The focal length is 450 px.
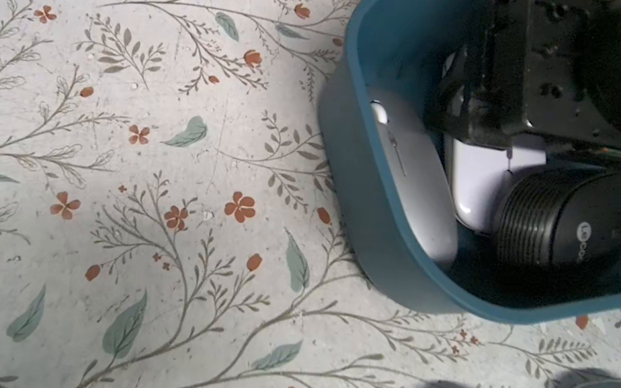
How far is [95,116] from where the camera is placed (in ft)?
0.753

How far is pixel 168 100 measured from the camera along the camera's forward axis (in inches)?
9.83

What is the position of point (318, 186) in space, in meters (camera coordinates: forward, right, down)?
(0.268, 0.002, -0.004)

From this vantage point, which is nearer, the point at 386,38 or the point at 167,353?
the point at 167,353

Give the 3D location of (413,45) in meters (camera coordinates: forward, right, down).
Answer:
(0.286, 0.056, -0.082)

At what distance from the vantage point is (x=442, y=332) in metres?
0.267

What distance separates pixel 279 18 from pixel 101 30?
0.379 ft

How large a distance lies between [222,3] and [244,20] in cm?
1.8

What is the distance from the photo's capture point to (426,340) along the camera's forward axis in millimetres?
262

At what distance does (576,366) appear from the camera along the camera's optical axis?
0.292 meters

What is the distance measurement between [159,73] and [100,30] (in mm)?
44

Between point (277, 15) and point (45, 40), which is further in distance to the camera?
point (277, 15)

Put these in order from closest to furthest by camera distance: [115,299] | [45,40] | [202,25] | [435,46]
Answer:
1. [115,299]
2. [45,40]
3. [202,25]
4. [435,46]

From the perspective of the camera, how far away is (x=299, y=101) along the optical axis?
0.282 m

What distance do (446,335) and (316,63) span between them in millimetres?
165

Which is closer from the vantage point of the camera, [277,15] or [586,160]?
[586,160]

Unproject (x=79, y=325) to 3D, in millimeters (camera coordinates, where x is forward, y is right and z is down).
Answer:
(195, -108, 59)

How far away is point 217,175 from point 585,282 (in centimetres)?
19.2

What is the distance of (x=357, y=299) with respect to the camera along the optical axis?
254mm

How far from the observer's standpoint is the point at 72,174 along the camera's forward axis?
215mm

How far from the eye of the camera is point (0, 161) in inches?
7.97

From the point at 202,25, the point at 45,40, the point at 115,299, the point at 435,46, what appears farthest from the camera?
the point at 435,46
